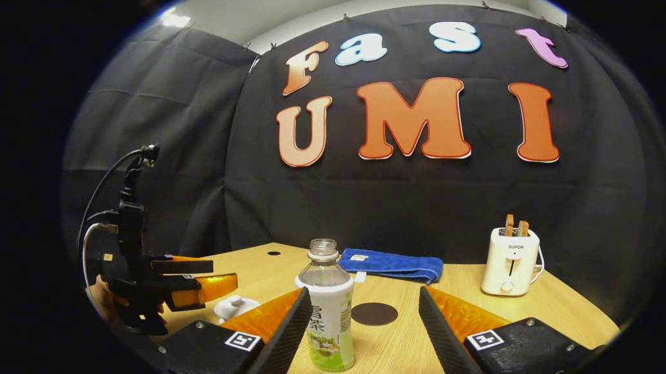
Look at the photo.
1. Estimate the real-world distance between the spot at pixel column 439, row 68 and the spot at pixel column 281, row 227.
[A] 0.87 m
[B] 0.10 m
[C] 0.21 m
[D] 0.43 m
[A] 0.87 m
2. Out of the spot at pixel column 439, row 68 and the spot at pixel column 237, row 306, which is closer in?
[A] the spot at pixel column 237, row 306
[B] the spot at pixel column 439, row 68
[A] the spot at pixel column 237, row 306
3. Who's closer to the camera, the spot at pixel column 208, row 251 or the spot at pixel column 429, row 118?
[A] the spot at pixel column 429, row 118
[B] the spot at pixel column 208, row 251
[A] the spot at pixel column 429, row 118
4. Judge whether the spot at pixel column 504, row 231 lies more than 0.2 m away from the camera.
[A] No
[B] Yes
[B] Yes
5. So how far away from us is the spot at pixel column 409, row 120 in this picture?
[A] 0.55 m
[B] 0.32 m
[A] 0.55 m
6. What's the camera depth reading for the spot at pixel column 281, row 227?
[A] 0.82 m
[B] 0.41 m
[A] 0.82 m
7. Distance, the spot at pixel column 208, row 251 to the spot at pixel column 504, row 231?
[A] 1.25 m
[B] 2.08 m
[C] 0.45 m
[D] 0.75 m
[A] 1.25 m
